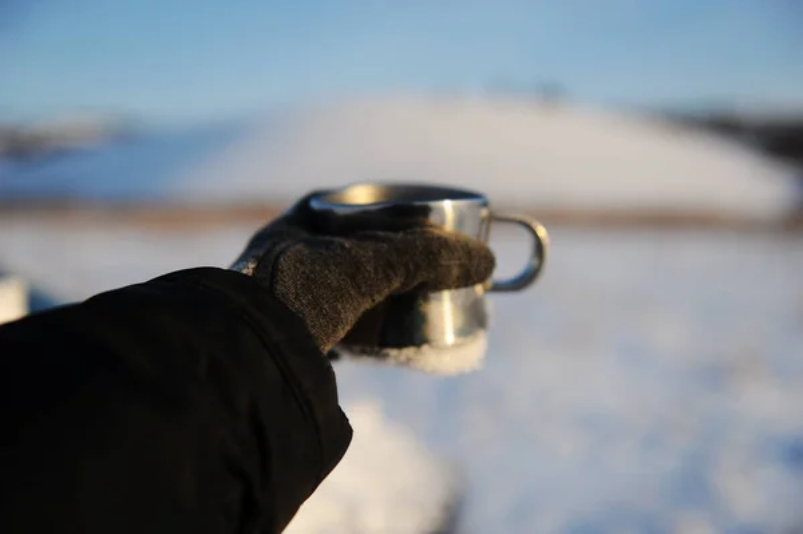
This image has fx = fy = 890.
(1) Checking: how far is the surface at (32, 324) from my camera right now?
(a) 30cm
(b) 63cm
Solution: a
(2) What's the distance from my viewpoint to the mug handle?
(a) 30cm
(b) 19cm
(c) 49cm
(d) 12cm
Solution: c
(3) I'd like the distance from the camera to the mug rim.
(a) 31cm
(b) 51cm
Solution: b
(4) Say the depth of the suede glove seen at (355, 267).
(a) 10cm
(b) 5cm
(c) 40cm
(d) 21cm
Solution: c
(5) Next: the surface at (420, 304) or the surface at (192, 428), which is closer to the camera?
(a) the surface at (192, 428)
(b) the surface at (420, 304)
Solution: a
